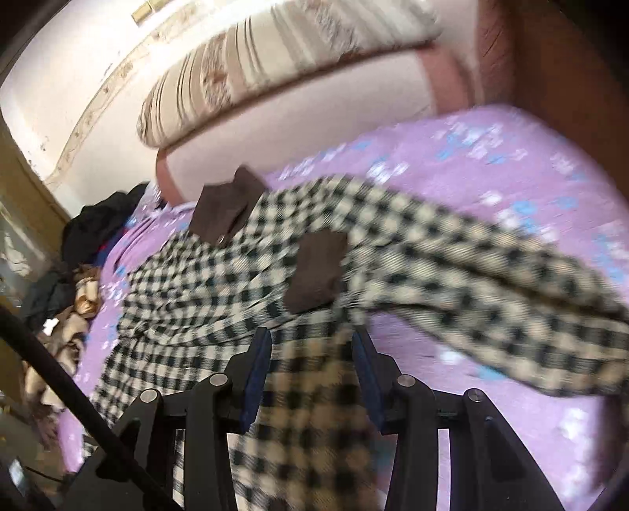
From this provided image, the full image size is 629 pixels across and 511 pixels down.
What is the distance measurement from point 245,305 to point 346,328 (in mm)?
104

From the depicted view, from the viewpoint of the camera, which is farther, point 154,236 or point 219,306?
point 154,236

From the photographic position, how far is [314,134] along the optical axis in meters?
0.432

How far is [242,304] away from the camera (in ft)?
0.744

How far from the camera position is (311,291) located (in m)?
0.181

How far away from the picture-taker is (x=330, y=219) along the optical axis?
247 millimetres

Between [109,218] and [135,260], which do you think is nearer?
[135,260]

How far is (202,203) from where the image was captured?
39.3cm

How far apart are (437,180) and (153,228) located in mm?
646

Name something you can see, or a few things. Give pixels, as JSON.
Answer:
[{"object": "purple sheet", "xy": [511, 177]}]

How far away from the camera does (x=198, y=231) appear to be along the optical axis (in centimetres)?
36.8

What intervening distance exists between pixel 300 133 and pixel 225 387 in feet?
1.575

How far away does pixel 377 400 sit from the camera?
0.232ft

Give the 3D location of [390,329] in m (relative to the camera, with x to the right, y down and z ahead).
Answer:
(0.060, 0.045, 0.173)

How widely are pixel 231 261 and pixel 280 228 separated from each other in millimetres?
69

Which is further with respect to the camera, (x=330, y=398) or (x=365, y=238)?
(x=365, y=238)

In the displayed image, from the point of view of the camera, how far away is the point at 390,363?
0.086 meters

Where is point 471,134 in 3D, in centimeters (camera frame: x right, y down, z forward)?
(25.9, -22.0, 28.0)
